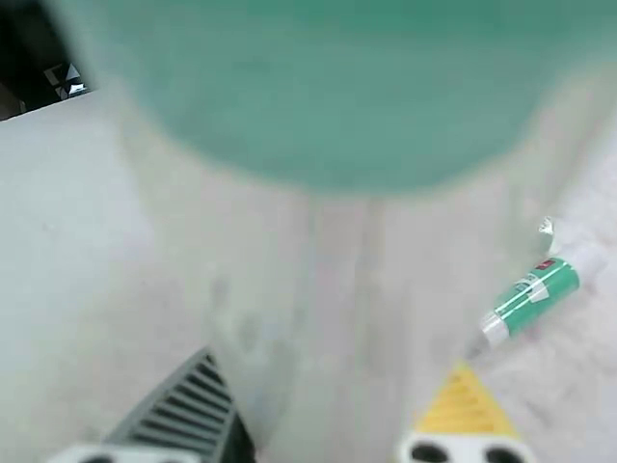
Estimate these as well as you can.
Q: Estimate the distance between the camera and the spot at (x=118, y=377).
A: approximately 0.220 m
Q: Tell me the distance from the camera to the spot at (x=601, y=403).
A: approximately 0.188 m
Q: how far away is the spot at (x=185, y=421) from the camera in this shot
A: approximately 0.075 m
Q: Please report the distance between the lens and the spot at (x=40, y=392).
A: approximately 0.219 m
Q: Compute the norm of the vector from the spot at (x=36, y=264) to the spot at (x=40, y=392).
A: approximately 0.088 m
Q: I'd like to know the distance between the spot at (x=66, y=349) and the spot at (x=185, y=421).
A: approximately 0.193 m
Q: In this picture, how far from the camera is the spot at (x=76, y=314)?
A: approximately 0.246 m
Q: From this vantage point, how far off is the spot at (x=36, y=264)?
A: approximately 0.272 m
